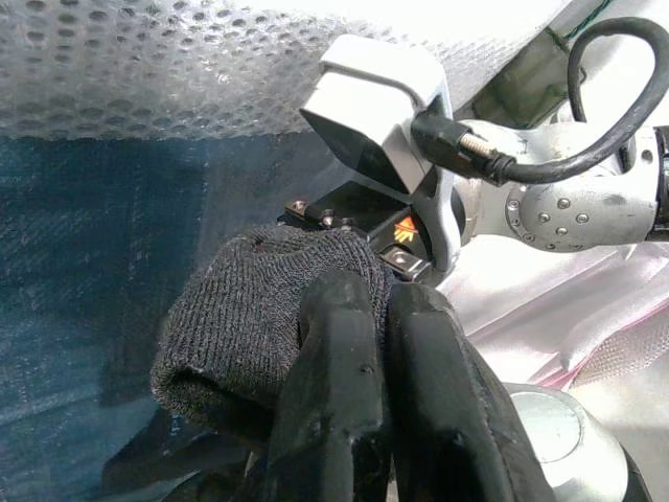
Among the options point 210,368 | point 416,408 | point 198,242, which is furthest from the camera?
point 198,242

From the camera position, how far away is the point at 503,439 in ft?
0.191

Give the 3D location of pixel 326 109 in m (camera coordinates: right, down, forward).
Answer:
(-0.004, -0.045, 0.135)

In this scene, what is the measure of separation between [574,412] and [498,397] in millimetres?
272

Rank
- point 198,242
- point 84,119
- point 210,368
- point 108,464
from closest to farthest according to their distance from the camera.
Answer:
point 210,368 → point 84,119 → point 198,242 → point 108,464

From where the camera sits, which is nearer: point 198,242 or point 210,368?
point 210,368

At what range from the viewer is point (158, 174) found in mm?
201

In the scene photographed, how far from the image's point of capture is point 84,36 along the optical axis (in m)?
0.134

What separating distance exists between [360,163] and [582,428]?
240mm

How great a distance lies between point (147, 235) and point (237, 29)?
113mm

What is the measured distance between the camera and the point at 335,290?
3.36 inches

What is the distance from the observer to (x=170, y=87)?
0.556 feet

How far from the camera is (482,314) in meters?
0.476

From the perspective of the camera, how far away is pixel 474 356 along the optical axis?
0.071m

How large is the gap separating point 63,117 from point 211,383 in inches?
4.90

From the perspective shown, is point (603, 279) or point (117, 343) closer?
point (117, 343)

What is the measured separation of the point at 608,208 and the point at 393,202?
106mm

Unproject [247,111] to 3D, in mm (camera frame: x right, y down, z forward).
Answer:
(-44, -67, 206)

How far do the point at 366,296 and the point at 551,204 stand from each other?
153mm

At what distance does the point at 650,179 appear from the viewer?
184 mm

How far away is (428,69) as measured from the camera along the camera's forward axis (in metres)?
0.115

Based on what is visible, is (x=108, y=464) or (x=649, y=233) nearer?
(x=649, y=233)

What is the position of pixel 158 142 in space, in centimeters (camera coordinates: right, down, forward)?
(-8.0, -4.8, 19.0)
